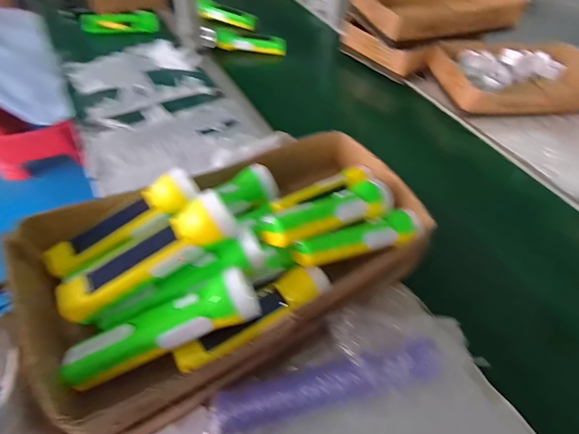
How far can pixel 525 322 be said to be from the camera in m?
0.62

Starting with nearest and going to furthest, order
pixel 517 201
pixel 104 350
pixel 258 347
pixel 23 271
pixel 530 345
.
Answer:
pixel 104 350
pixel 258 347
pixel 23 271
pixel 530 345
pixel 517 201

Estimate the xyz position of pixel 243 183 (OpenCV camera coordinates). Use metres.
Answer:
(-0.057, -0.042, 0.436)

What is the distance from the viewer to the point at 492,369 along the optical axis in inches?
24.71

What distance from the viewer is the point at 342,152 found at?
1.643 feet

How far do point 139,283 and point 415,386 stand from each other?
0.33m

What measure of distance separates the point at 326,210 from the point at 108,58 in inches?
29.58

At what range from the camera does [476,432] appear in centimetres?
36.8

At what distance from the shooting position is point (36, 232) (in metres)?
0.35

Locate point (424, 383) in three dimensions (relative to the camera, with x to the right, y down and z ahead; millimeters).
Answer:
(167, 205, 401)

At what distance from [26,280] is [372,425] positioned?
0.42 meters

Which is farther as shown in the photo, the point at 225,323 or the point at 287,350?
the point at 287,350

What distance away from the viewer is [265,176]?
0.45 meters

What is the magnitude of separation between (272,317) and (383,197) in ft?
0.65

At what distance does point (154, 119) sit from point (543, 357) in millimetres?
886

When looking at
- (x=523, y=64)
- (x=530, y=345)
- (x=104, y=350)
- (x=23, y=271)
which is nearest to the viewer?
(x=104, y=350)

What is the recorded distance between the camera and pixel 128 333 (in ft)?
1.03

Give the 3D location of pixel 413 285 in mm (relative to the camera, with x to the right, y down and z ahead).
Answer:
(286, 157, 754)

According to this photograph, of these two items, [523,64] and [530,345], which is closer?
[530,345]

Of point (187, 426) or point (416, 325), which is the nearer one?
point (187, 426)

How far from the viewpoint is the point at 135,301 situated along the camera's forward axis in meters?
0.34

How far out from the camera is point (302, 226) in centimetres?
35.8

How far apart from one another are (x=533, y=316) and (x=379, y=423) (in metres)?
0.43
